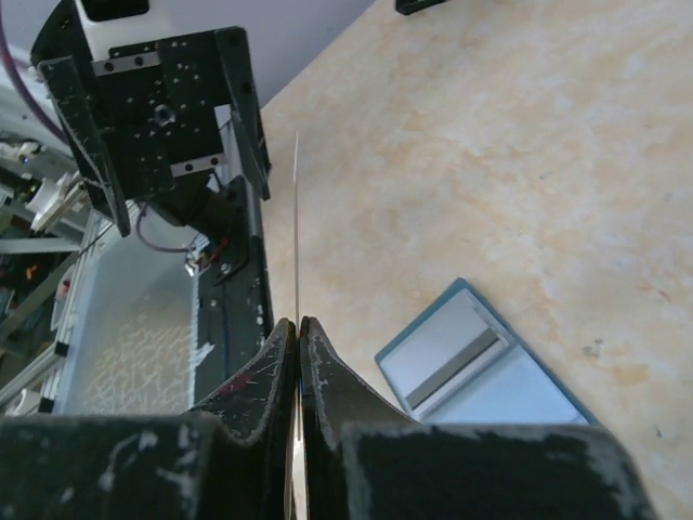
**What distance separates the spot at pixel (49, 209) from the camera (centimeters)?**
about 141.1 centimeters

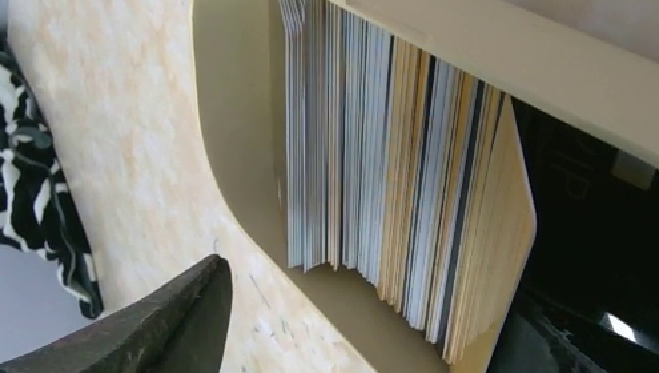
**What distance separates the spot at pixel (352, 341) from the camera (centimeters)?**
about 17.2 centimeters

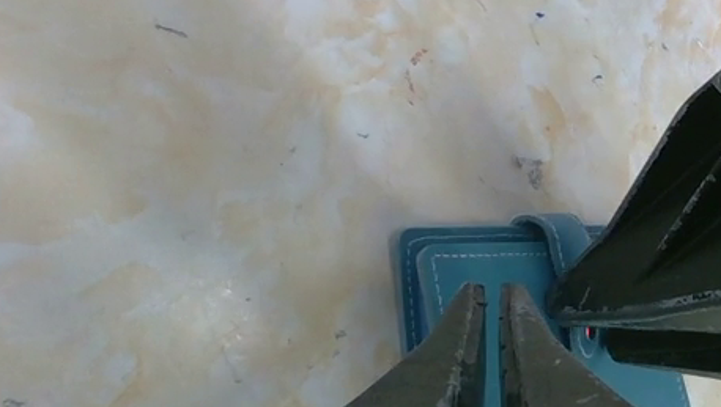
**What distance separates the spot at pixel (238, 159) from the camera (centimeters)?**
about 17.6 centimeters

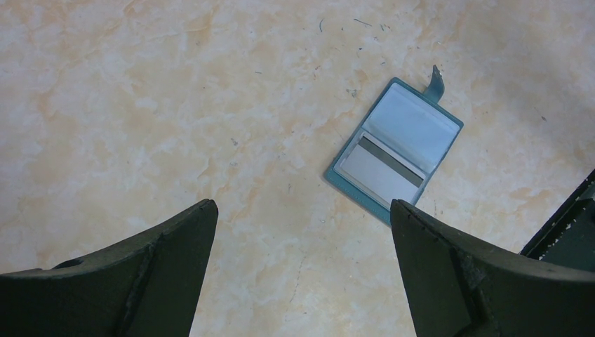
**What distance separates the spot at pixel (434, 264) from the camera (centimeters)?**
about 10.0 centimeters

